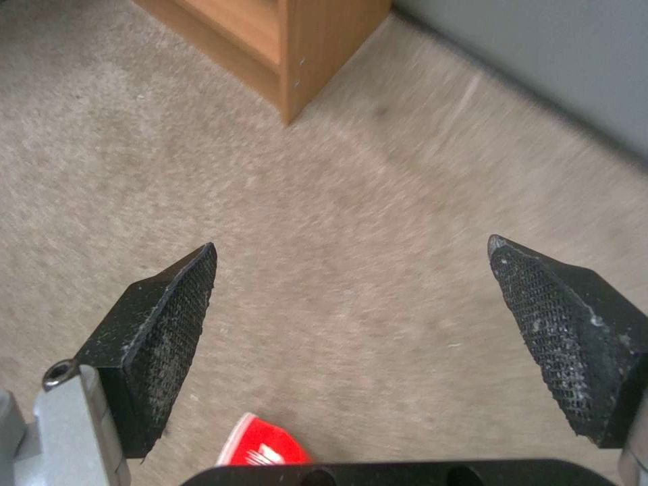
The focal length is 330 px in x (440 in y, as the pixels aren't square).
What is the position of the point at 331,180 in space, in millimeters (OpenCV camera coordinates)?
(11, -77, 531)

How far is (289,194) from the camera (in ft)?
1.666

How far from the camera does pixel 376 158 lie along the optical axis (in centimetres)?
56.4

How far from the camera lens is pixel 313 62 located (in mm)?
555

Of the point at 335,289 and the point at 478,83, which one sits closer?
the point at 335,289

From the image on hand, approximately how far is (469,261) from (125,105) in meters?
0.583

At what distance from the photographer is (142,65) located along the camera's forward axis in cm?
57.6

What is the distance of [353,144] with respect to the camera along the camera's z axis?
22.41 inches

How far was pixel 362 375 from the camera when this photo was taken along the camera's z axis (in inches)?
16.33

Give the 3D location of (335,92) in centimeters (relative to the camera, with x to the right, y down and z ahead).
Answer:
(2.2, -21.4, 61.7)

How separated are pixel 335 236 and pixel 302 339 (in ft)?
0.424

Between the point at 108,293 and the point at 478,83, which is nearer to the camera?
the point at 108,293

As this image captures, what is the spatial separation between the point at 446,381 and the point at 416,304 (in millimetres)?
85

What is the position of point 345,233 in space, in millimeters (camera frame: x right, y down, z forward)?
(32, -12, 494)

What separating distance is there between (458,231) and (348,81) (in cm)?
29.8

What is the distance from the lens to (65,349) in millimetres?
380

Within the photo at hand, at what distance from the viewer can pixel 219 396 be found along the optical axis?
381mm

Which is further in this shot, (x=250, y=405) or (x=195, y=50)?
(x=195, y=50)

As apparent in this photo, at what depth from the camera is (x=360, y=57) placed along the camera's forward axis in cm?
65.8

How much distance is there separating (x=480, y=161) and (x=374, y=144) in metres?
0.202

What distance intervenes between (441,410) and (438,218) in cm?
22.7
